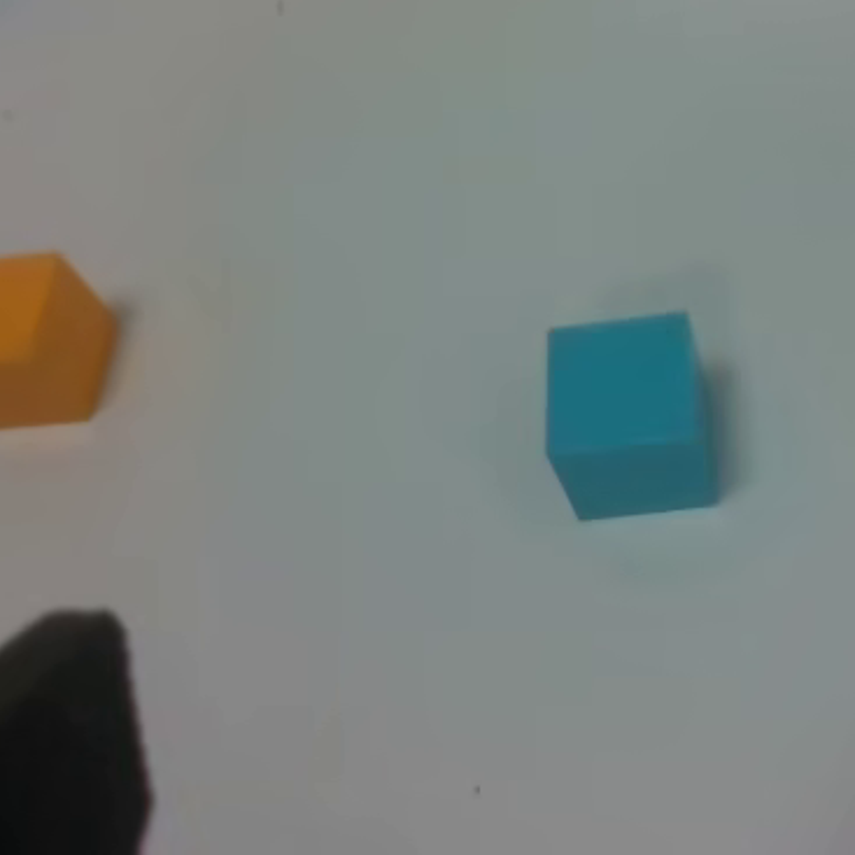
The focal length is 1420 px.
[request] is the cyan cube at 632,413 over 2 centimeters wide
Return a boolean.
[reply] true
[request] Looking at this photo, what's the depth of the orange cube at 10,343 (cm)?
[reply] 43.2
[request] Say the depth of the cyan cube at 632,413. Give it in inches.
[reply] 14.7
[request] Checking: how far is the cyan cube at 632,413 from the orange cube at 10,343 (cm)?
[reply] 19.6
